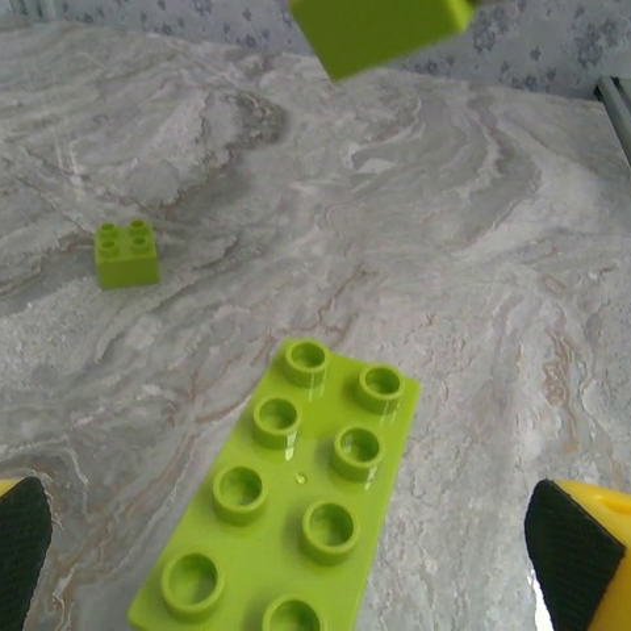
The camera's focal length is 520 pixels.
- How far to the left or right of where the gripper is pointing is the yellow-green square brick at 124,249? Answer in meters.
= left by 0.09
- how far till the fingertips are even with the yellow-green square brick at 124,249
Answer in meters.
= 0.20
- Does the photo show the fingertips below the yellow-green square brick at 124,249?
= yes
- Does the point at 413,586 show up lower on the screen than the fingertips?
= yes
